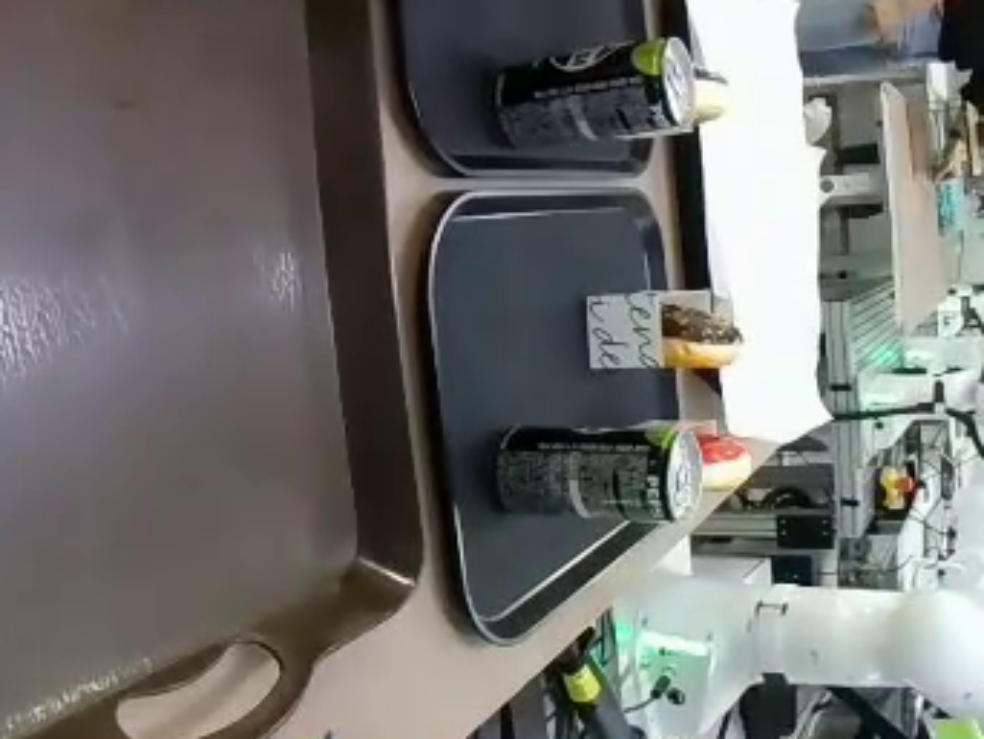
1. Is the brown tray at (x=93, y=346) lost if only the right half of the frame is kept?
yes
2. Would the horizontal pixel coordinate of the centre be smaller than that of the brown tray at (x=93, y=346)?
no
